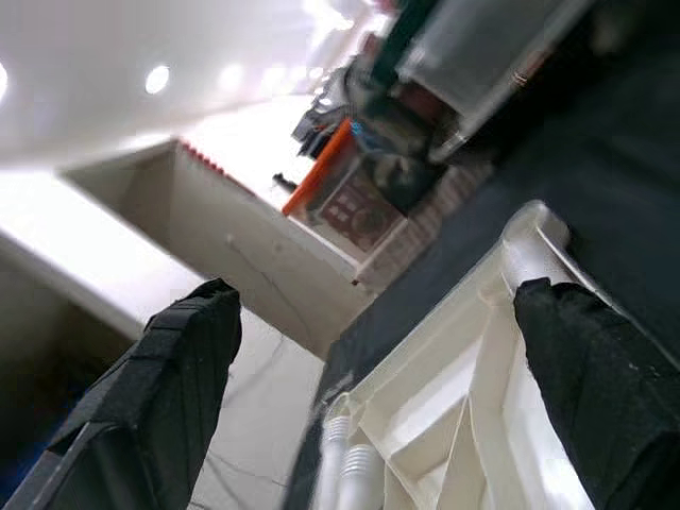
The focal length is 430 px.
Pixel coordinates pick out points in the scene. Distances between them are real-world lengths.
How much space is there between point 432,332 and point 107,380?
40.1 cm

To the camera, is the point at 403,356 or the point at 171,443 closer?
the point at 171,443

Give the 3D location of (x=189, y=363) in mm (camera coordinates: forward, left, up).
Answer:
(76, 27, -20)

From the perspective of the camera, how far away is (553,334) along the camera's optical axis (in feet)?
0.289

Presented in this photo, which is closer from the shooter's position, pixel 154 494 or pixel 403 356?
pixel 154 494

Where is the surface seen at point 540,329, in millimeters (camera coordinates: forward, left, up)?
(94, -43, -17)

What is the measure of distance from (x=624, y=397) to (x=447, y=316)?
1.220ft

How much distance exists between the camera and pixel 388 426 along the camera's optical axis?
0.460 m

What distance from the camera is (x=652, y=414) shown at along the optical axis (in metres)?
0.061

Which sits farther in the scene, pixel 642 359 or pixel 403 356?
pixel 403 356

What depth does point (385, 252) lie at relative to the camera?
3.381 ft

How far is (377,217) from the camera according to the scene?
1.057 m

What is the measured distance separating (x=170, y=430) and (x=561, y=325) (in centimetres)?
7.4

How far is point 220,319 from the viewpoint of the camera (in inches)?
3.65

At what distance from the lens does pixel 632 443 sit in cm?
6.4

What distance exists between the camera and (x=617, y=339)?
2.82 inches

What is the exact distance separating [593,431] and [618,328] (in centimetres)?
1.8

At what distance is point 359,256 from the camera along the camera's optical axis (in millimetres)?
1105

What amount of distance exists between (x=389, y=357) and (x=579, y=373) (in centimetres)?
40.0

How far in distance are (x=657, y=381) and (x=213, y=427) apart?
79mm

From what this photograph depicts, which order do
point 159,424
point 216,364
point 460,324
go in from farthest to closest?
point 460,324 → point 216,364 → point 159,424

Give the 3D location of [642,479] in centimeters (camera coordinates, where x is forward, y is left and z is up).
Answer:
(6.4, -4.4, -3.4)

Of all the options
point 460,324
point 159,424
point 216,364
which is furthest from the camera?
point 460,324
